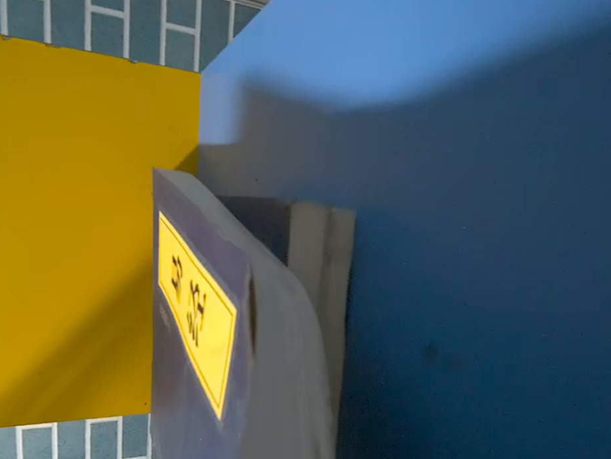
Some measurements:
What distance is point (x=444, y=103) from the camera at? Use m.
Approximately 0.088m

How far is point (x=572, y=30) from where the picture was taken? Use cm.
Approximately 6.8cm

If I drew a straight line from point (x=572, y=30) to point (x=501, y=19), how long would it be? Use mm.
Approximately 12mm

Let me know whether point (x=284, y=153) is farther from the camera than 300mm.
No

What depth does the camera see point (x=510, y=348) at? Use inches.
Approximately 2.9in

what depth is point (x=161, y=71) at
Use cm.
Approximately 26.9cm

